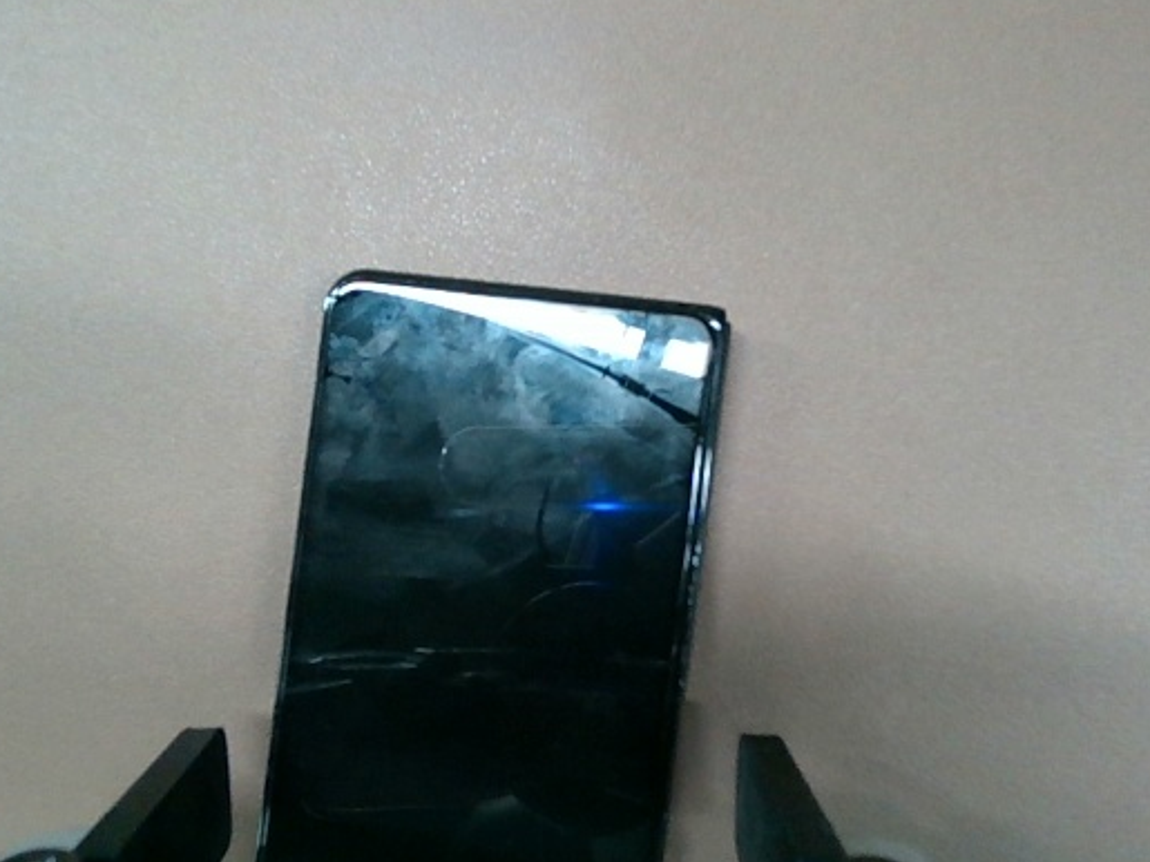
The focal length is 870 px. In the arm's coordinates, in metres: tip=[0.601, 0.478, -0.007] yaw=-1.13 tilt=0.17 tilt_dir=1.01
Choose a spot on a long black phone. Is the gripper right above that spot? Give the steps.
Long black phone: pixel (490, 642)
Spot straight below the gripper: (491, 755)
Offset right in the picture ≈ 0.002 m
Offset up in the picture ≈ 0.022 m
Picture right, in the arm's axes = (cos(yaw), sin(yaw)) = (cos(-1.13), sin(-1.13)) = (0.427, -0.904)
Picture up, in the arm's axes = (-sin(yaw), cos(yaw)) = (0.904, 0.427)
Move = offset right × picture right + offset up × picture up = 0.002 × (0.427, -0.904) + 0.022 × (0.904, 0.427) = (0.021, 0.008) m
New position = tip + move = (0.601, 0.478) + (0.021, 0.008) = (0.622, 0.486) m
Distance to move = √(0.021² + 0.008²) = 0.022 m
Lined up (within 0.02 m)? 0.022 ≥ 0.02, so no
